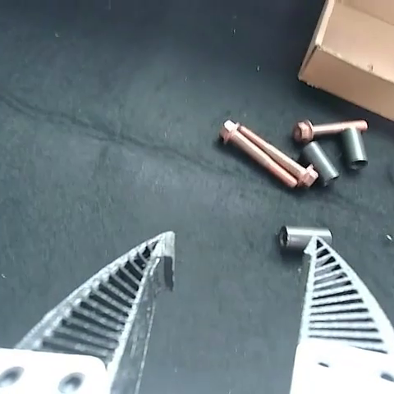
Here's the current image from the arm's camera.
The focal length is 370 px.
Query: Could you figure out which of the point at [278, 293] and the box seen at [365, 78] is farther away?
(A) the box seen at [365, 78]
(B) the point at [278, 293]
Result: A
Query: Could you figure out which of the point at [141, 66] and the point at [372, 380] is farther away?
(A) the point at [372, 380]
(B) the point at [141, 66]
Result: B
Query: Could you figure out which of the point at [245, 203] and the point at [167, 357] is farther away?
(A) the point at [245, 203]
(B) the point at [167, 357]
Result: A
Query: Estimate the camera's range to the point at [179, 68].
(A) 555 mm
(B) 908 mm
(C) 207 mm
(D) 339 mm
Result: D
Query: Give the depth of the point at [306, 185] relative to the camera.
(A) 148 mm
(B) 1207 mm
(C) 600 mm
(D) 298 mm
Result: D
